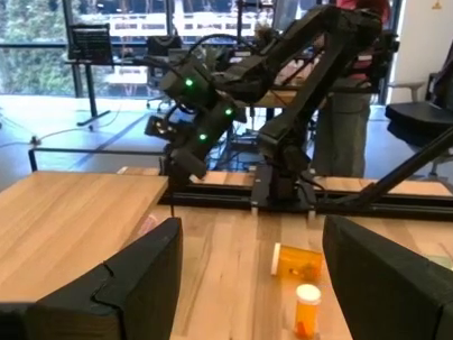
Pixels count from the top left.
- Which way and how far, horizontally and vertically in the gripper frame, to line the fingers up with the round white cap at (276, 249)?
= 7.1 cm right and 23.1 cm down
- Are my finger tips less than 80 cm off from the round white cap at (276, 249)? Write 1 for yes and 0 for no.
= 1
